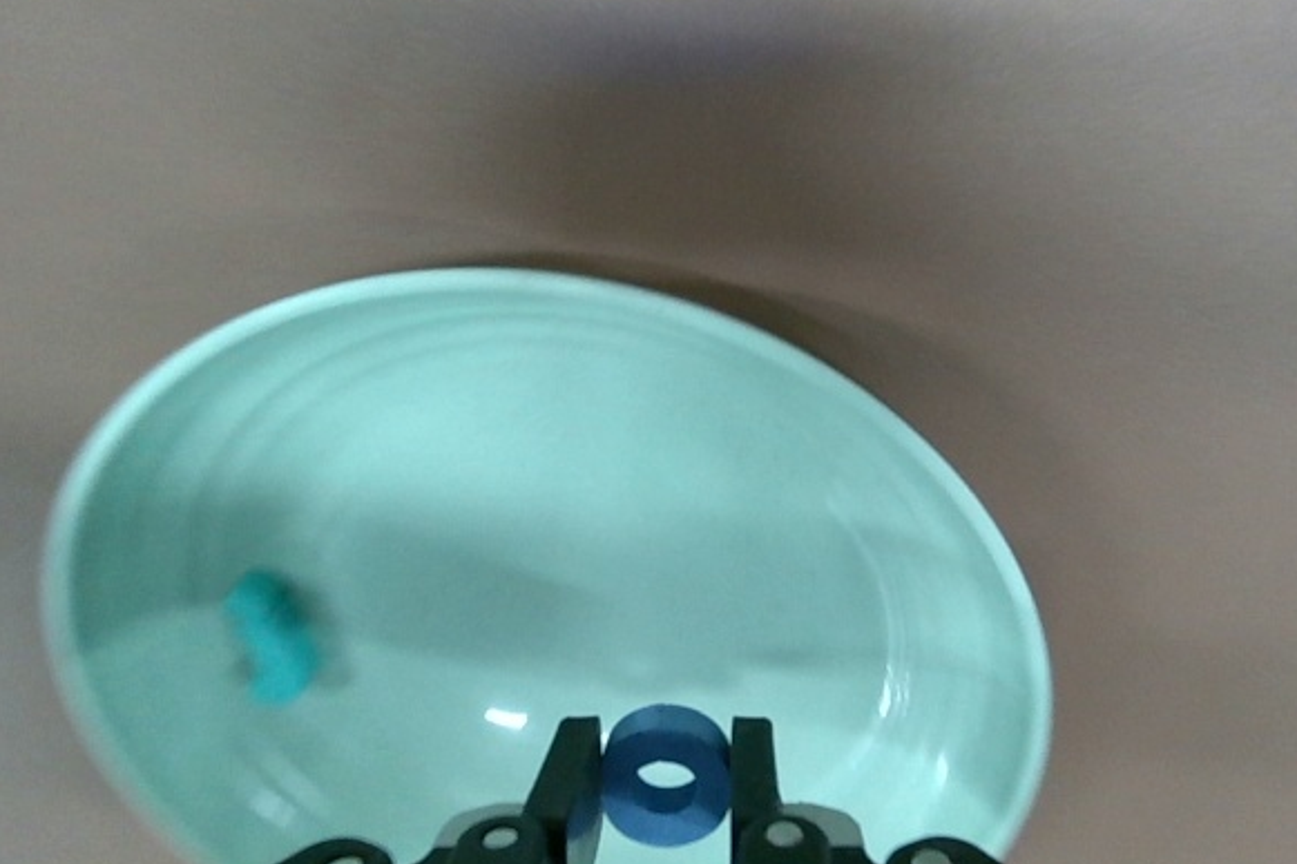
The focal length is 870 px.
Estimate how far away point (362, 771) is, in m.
0.214
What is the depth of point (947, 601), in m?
0.173
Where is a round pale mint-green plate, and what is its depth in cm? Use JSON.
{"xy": [543, 496], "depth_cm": 17.5}
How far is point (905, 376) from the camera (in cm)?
16.3
